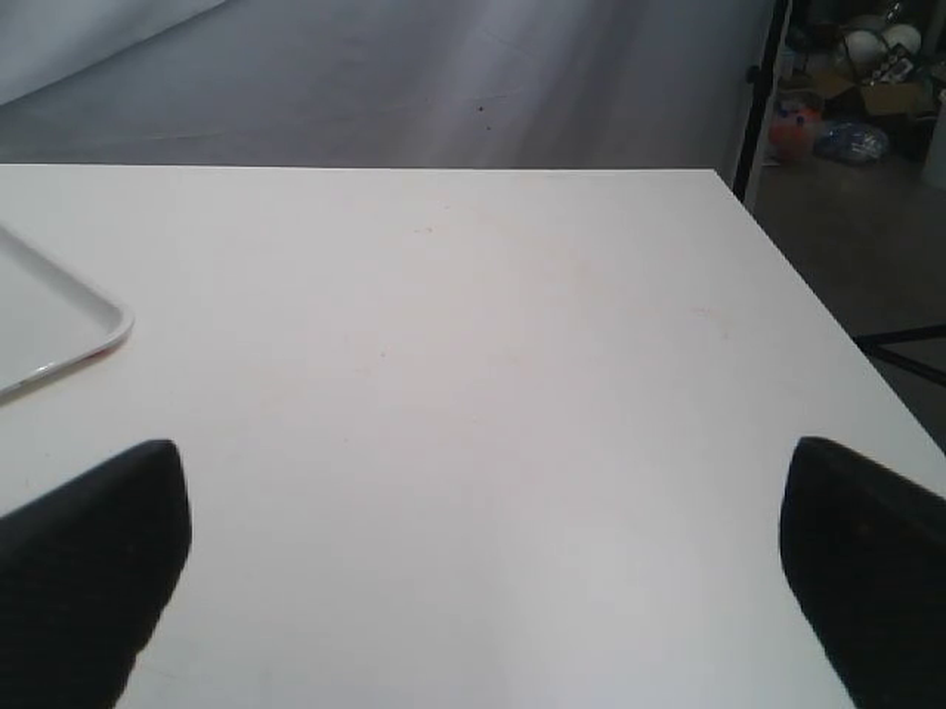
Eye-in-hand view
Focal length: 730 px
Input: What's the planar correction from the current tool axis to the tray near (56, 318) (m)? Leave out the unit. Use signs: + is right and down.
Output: -0.261, 0.086
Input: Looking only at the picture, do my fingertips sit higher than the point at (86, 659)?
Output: yes
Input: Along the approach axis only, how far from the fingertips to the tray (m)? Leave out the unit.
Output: 0.341
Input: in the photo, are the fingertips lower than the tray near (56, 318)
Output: yes
